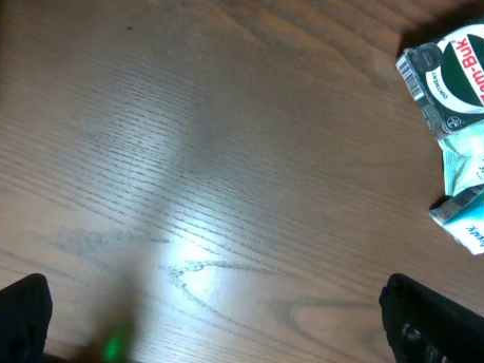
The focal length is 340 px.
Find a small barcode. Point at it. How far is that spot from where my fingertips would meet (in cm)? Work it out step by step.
Where the fingertips would meet: at (208, 295), depth ≈ 9.5 cm
Small barcode: at (403, 63), depth ≈ 23.0 cm
Ahead = object depth - fingertip depth = 23.0 - 9.5 = 13.5 cm
Right of the fingertips ≈ 13.0 cm
Down from the fingertips ≈ -10.8 cm
Total distance = sqrt(ahead^2 + right^2 + down^2) = sqrt(13.5^2 + 13.0^2 + (-10.8)^2) = 21.6 cm
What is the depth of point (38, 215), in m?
0.298
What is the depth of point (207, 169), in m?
0.278
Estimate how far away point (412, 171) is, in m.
0.274
